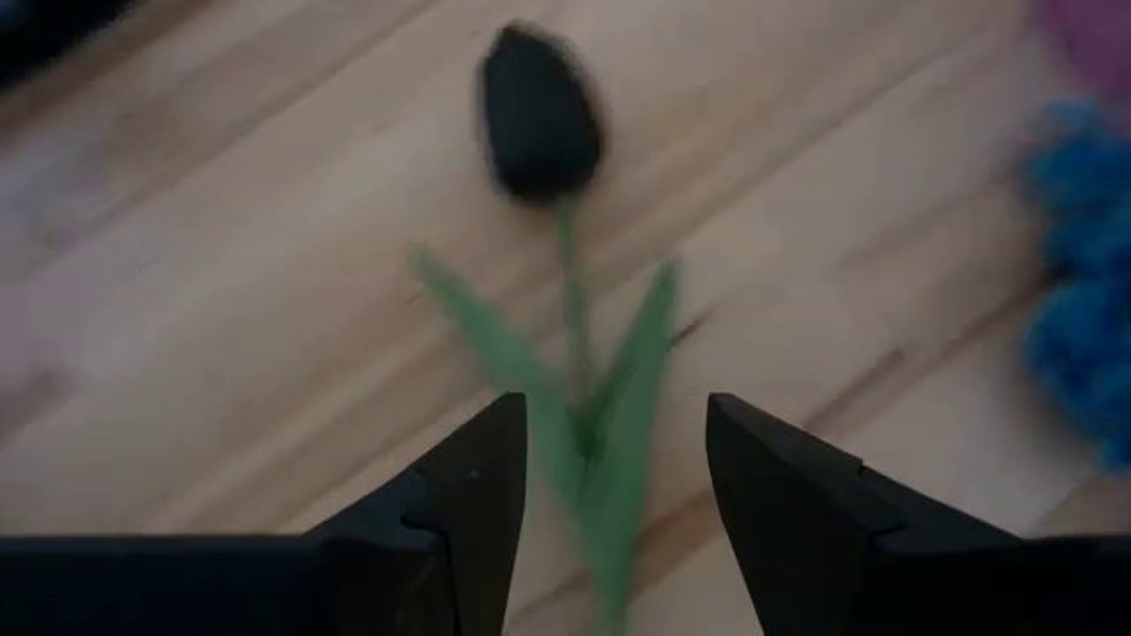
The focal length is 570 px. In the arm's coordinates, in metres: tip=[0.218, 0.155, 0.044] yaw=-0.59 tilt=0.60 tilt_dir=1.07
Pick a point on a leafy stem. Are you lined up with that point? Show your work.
Leafy stem: pixel (601, 444)
Spot straight below the gripper: (619, 435)
Offset right in the picture ~ -0.004 m
Offset up in the picture ~ -0.003 m
Picture right, in the arm's axes = (cos(yaw), sin(yaw)) = (cos(-0.59), sin(-0.59)) = (0.831, -0.556)
Picture up, in the arm's axes = (-sin(yaw), cos(yaw)) = (0.556, 0.831)
Move = offset right * picture right + offset up * picture up = -0.004 * (0.831, -0.556) + (-0.003) * (0.556, 0.831) = (-0.005, 0.000) m
Goal = tip + move = (0.218, 0.155) + (-0.005, 0.000) = (0.213, 0.155) m
Distance to move = sqrt((-0.005)**2 + 0.000**2) = 0.005 m
Lined up (within 0.02 m)? 0.005 < 0.02, so yes
